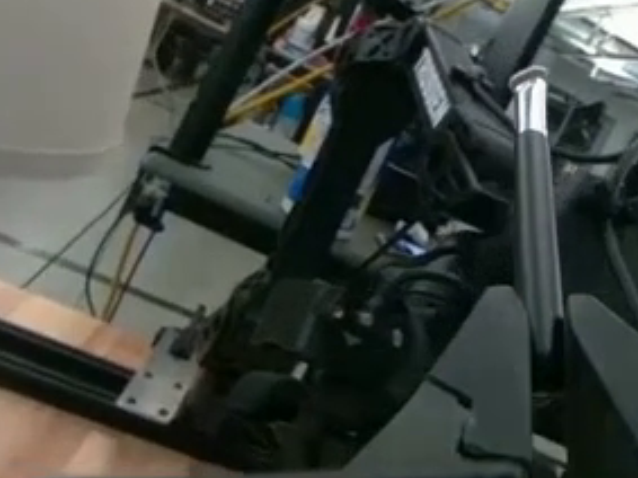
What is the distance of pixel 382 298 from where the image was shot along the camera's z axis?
34.9 centimetres

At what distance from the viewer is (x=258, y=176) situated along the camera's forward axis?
113.8cm

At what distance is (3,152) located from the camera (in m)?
0.375

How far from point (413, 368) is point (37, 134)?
0.214 m

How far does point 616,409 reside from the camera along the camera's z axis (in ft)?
0.223

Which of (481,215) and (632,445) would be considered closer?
(632,445)

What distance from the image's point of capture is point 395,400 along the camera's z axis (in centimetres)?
33.9

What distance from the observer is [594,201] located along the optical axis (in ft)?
1.053

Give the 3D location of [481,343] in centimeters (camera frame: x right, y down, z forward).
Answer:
(1.9, 1.2, 8.5)

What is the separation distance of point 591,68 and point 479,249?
4.535 metres

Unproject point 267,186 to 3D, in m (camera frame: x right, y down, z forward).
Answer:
(-0.070, -0.079, 1.114)

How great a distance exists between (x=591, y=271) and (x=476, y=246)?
76 mm

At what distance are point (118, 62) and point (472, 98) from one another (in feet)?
0.701

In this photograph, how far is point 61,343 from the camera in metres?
0.780

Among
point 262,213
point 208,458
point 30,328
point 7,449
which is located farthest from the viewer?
point 262,213

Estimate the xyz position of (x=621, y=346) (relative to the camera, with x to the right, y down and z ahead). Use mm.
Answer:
(35, 13, 81)

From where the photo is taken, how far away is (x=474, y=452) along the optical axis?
6.2 centimetres

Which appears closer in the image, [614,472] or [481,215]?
[614,472]

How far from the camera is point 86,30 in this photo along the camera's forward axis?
0.387m

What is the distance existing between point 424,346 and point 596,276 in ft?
0.290

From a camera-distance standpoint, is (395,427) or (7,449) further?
(7,449)

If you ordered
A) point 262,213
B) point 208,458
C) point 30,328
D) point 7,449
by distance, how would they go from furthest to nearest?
1. point 262,213
2. point 30,328
3. point 208,458
4. point 7,449

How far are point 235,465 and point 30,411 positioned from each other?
0.588 feet
